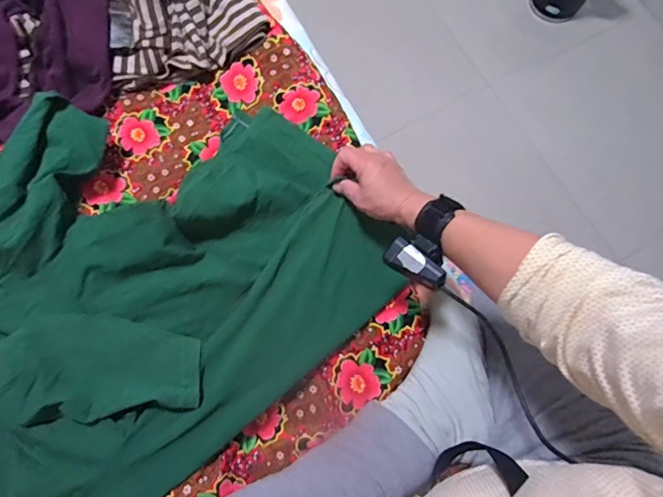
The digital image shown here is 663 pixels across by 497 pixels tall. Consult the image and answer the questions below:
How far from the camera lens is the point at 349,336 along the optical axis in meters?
0.584

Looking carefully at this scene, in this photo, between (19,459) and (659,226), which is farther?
(659,226)

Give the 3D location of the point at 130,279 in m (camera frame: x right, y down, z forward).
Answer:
(-0.250, 0.039, 0.550)

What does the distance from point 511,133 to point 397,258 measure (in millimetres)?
1031

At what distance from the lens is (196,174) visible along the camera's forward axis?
2.005ft

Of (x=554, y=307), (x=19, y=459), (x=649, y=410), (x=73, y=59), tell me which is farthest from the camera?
(x=73, y=59)

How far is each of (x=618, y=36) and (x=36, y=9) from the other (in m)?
1.336

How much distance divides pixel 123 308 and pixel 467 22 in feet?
4.038

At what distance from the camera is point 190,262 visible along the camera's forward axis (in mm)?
578

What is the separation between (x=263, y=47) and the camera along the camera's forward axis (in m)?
0.666

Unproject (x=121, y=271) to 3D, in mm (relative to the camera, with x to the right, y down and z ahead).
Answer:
(-261, 29, 548)

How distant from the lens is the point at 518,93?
1.290 meters

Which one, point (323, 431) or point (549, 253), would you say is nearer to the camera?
point (549, 253)

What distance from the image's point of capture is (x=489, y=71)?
130.3 cm

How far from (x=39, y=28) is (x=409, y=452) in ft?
2.364

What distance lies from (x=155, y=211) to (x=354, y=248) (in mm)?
258

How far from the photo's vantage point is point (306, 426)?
0.565m

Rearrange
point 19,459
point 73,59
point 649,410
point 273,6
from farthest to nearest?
1. point 273,6
2. point 73,59
3. point 19,459
4. point 649,410

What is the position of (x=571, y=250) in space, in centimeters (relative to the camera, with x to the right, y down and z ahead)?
(20.2, 0.2, 39.1)

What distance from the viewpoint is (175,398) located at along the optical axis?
511 mm

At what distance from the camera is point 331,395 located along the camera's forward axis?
0.570m

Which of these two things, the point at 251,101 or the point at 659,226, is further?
the point at 659,226

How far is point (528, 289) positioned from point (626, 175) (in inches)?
44.67
